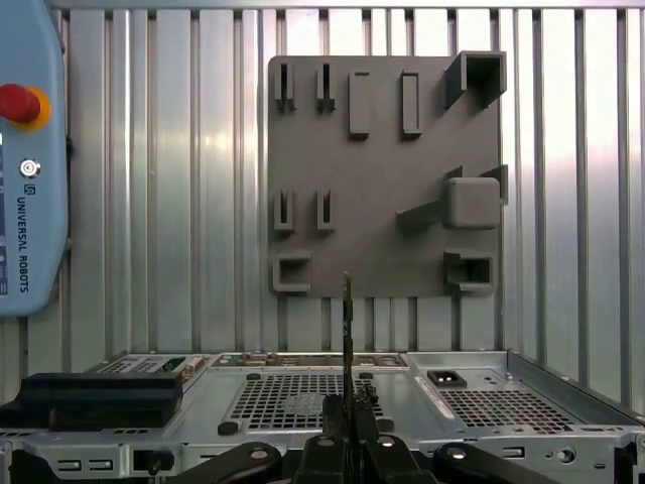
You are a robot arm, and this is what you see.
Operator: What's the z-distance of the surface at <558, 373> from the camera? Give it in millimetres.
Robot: I'd estimate 287 millimetres.
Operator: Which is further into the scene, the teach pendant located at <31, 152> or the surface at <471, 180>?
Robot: The teach pendant located at <31, 152> lies farther out.
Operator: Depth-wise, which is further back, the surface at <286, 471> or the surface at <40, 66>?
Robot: The surface at <40, 66>, by depth.
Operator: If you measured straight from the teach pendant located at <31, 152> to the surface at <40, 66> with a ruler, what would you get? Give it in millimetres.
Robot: I'd say 72 millimetres.
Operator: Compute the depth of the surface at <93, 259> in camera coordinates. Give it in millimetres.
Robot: It's about 360 millimetres away.
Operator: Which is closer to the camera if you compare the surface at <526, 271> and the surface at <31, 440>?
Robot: I'd say the surface at <31, 440>.
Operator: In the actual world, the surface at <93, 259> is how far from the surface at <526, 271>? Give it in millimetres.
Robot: roughly 395 millimetres
